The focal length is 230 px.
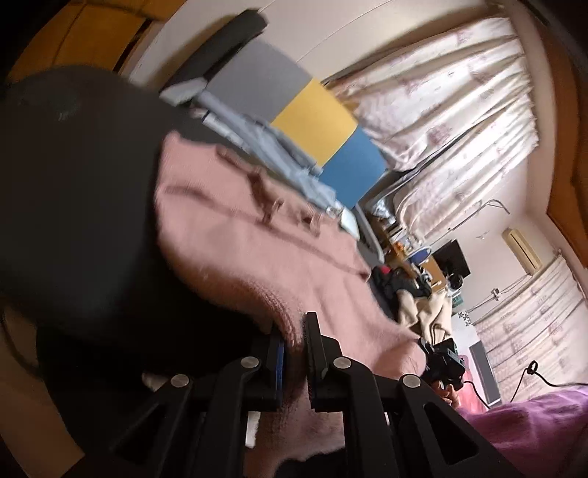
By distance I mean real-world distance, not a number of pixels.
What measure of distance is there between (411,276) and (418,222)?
0.502 metres

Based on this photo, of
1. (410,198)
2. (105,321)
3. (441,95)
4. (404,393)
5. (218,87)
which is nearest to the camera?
(404,393)

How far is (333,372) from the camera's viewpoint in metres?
0.077

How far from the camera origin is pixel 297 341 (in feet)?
0.331

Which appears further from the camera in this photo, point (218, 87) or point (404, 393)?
point (218, 87)

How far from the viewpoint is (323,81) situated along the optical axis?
3.481 ft

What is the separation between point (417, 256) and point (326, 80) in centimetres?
181.9

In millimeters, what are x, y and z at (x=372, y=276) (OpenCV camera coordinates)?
(270, 70, 741)

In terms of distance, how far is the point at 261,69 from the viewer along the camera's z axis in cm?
79.2

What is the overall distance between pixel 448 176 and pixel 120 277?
2.028 metres

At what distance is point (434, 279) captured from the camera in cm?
221.7

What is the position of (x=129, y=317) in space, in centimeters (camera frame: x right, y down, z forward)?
(-14.5, 5.4, 15.6)

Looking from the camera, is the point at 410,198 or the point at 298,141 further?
the point at 410,198

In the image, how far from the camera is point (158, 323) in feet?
0.571

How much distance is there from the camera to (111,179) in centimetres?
20.0

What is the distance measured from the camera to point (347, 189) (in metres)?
1.312

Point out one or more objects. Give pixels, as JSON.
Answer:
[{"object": "pink knitted sweater", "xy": [257, 250]}, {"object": "cluttered desk", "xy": [423, 265]}]
